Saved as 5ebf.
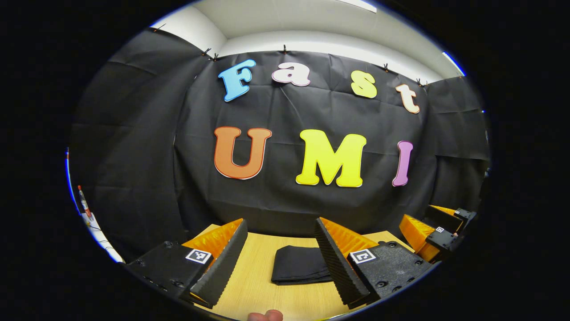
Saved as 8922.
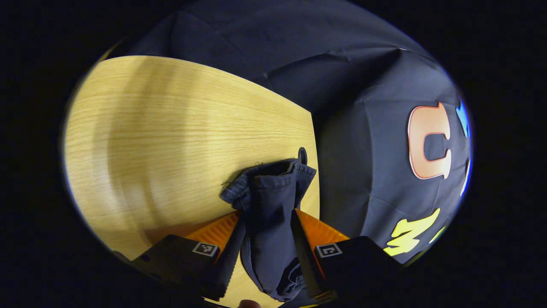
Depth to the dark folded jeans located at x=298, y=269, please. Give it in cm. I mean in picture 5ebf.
40 cm
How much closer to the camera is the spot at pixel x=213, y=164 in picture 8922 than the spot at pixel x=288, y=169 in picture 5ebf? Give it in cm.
53 cm
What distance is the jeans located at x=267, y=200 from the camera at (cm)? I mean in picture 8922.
14 cm
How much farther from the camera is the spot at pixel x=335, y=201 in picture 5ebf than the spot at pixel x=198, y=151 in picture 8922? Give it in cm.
52 cm
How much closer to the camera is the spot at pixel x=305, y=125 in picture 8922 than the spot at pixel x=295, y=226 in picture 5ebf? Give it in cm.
27 cm
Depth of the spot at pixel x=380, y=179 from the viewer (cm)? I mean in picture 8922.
34 cm
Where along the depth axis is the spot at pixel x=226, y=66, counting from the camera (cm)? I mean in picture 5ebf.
73 cm
